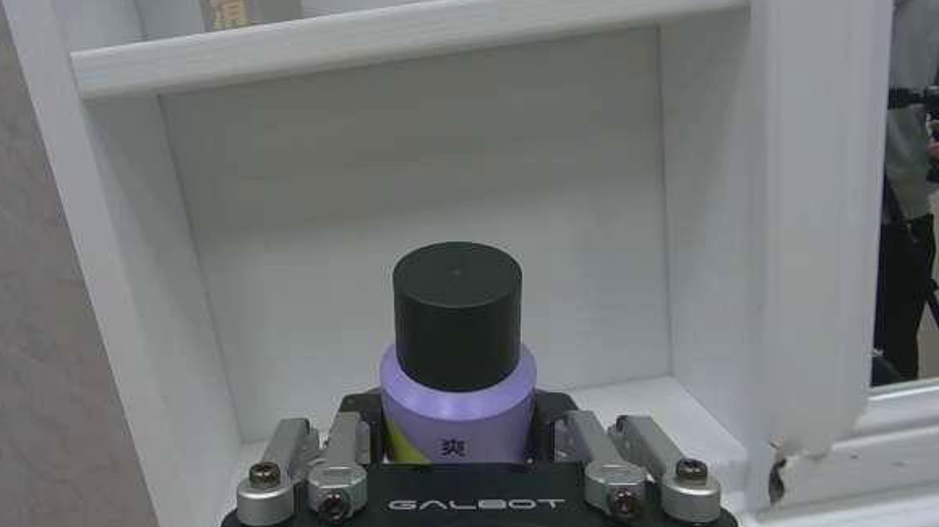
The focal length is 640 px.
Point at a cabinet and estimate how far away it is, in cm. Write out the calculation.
Position in the image: (388, 26)
Opposite edges: (78, 251), (876, 195)
Apparent size = sqrt((876 - 78)^2 + (251 - 195)^2) = 800 px
Actual size: about 32.0 cm
Distance = focal length * actual size / apparent size = 640 * 32.0 / 800 = 25.6 cm
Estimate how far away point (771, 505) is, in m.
0.29
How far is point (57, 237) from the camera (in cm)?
35.2
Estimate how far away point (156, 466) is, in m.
0.28
